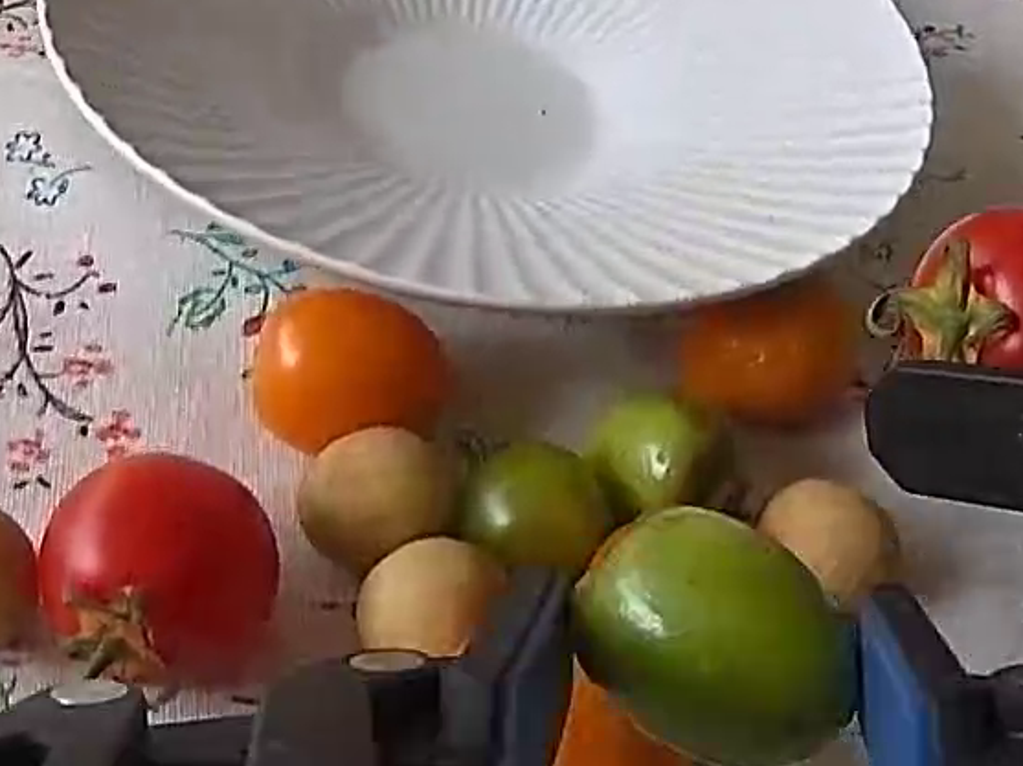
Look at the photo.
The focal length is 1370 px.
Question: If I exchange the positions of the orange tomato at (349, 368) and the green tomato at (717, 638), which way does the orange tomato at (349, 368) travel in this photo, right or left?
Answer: right

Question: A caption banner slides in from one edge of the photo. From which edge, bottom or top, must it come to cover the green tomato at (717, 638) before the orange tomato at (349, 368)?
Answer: bottom

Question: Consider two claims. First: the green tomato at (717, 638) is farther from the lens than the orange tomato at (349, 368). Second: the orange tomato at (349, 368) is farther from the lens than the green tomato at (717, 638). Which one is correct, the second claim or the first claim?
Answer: the second claim

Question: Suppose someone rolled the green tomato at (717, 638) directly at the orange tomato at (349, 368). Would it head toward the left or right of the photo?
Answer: left

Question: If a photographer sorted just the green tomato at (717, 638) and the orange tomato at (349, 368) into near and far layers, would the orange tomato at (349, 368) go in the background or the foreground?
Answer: the background

